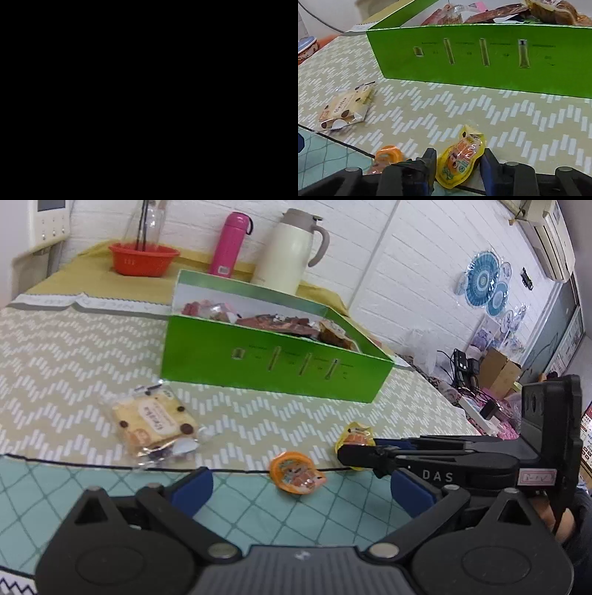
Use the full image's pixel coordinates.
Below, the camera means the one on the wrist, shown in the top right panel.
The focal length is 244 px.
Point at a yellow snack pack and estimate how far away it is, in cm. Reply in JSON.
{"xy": [460, 159], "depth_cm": 13.6}
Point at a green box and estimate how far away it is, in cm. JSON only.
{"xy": [504, 58], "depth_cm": 21.5}
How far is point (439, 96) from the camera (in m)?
0.25
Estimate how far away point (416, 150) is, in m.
0.20
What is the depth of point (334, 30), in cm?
83.0
